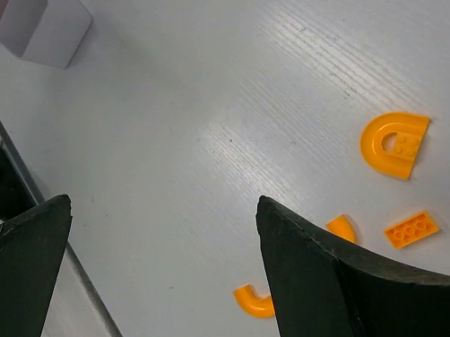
Q1. Work out how far the orange curved lego at x=395, y=162 is from the camera's viewpoint.
A. 7.2 inches
B. 10.3 inches
A1. B

Q2. how far is the orange curved lego at x=395, y=162 off the gripper centerline, left or right?
A. 6.7 inches left
B. 6.7 inches right
A2. B

